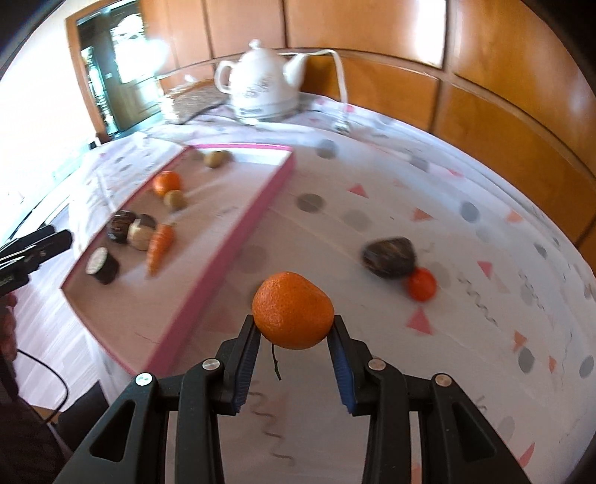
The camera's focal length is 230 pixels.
Need to know how much deeper the surface at <132, 139> is than the surface at <415, 349>. ~0.369 m
i need the depth for the surface at <323, 200> ~0.254 m
Is the surface at <124, 114> or the surface at <336, 299> the nearer one? the surface at <336, 299>
Checking: how far is the surface at <130, 289> from my camera right now? ~0.194 m
Less than 0.75 m between the lens and the surface at <363, 75>? yep
How distant is the surface at <363, 75> from the surface at <124, 114>? ~4.403 m
